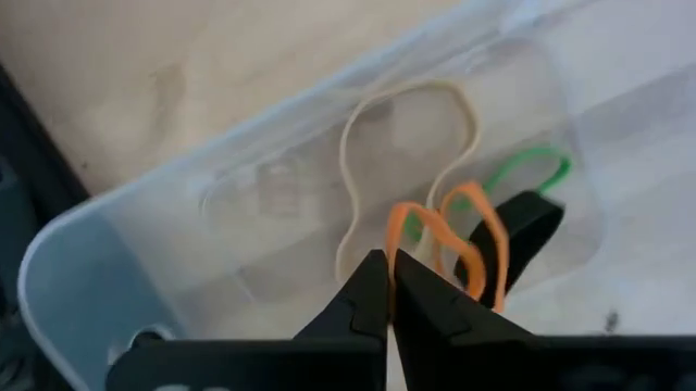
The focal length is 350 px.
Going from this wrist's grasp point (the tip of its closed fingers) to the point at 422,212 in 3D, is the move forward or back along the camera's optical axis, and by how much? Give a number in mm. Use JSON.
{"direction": "forward", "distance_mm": 42}

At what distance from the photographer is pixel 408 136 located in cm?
15.7

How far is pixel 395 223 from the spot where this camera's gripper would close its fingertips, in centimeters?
5.1

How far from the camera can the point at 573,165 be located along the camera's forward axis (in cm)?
16.0

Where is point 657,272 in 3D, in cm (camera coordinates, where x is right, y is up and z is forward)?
(15.3, -3.6, 17.4)

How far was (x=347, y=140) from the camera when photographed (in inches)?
6.20

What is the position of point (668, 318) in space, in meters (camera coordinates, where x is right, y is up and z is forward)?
(0.164, -0.062, 0.180)

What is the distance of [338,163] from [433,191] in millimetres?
45

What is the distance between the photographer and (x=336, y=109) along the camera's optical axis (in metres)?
0.15

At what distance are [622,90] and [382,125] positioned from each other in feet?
0.35

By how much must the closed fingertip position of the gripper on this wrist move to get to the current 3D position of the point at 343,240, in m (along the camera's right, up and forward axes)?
(-0.014, -0.001, 0.059)

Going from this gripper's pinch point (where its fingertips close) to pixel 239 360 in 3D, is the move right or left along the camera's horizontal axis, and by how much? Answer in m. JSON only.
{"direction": "left", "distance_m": 0.021}

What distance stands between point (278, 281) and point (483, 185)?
109 millimetres

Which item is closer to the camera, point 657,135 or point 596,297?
point 657,135

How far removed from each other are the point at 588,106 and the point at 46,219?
9.30 inches

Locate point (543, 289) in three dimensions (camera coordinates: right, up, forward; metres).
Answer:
(0.097, -0.046, 0.176)

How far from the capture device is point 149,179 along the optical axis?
16.2 centimetres

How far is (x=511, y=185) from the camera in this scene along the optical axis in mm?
162

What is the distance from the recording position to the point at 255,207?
16.5cm

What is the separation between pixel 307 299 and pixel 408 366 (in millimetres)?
102

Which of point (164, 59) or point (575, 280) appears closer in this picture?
point (164, 59)

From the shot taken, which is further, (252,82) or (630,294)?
(630,294)

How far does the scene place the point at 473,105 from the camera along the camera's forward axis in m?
0.15

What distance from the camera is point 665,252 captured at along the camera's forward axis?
17.1cm

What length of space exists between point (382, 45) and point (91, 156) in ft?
0.46
